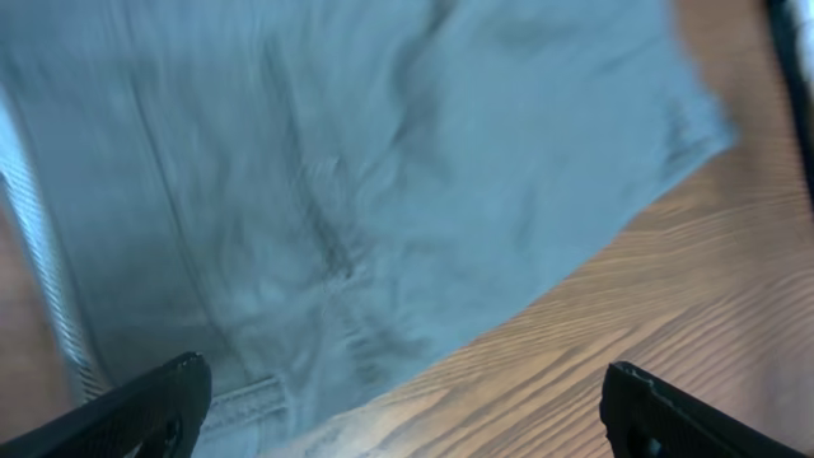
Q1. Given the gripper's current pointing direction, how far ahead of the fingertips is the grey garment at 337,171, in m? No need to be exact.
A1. 0.15m

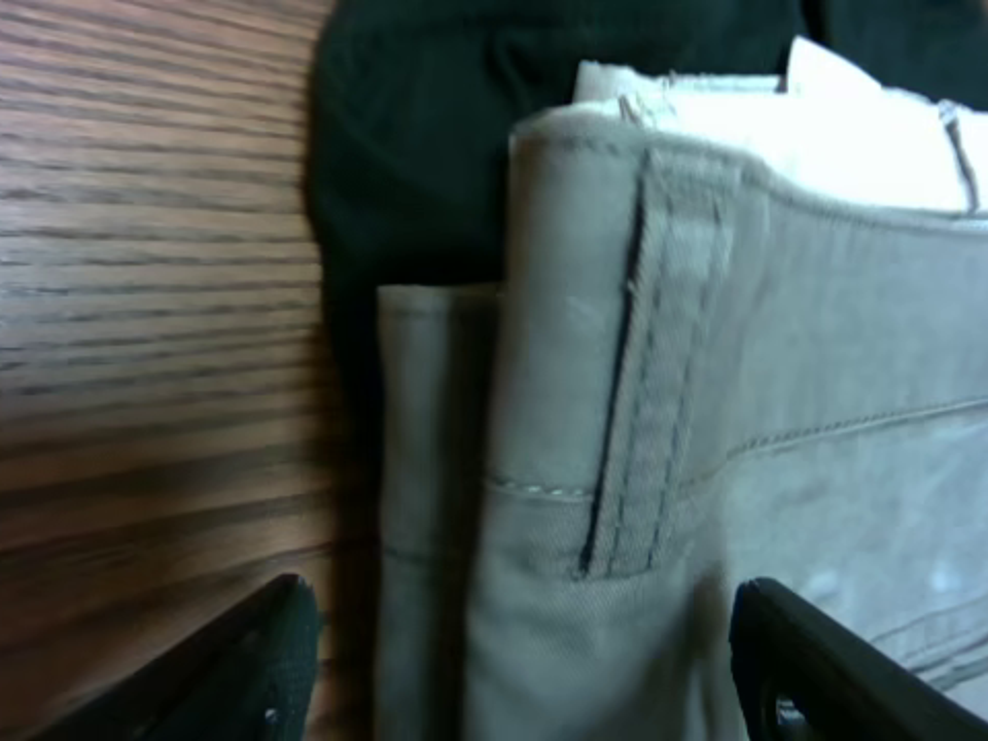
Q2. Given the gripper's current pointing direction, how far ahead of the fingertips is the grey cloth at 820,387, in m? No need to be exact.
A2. 0.04m

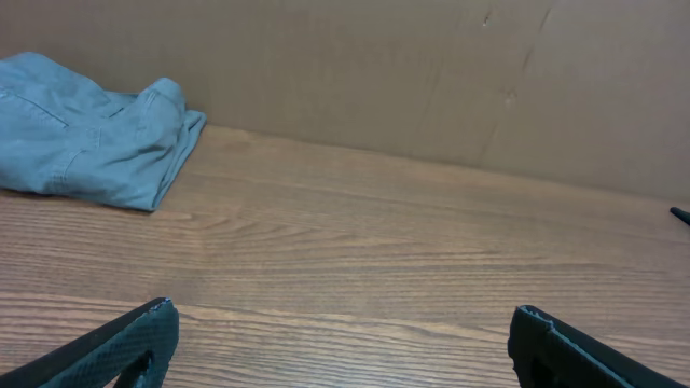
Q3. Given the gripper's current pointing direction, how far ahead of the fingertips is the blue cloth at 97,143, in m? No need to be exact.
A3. 0.29m

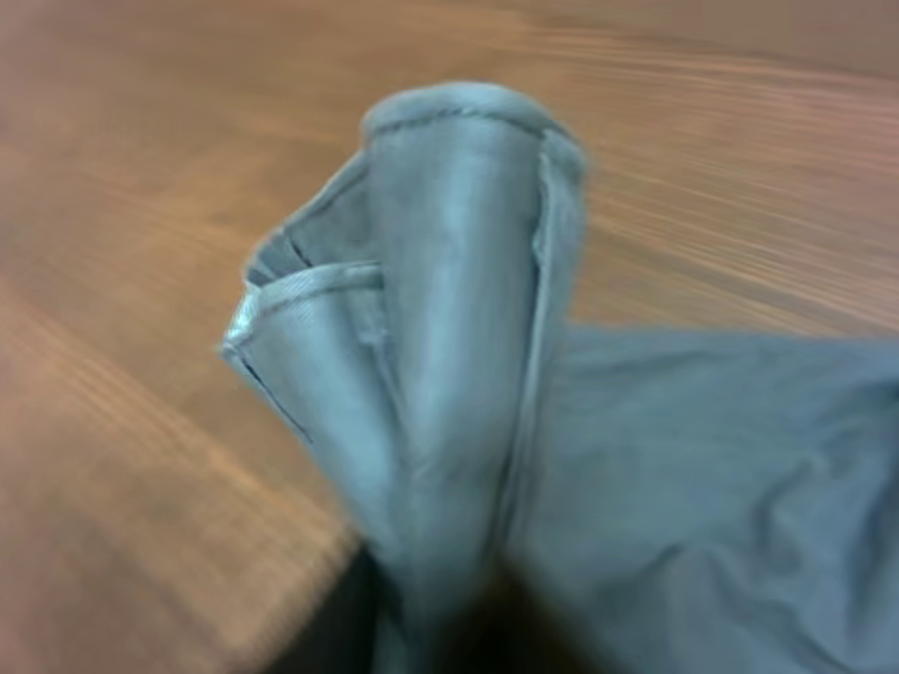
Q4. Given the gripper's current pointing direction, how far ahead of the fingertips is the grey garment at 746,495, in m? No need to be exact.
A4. 0.14m

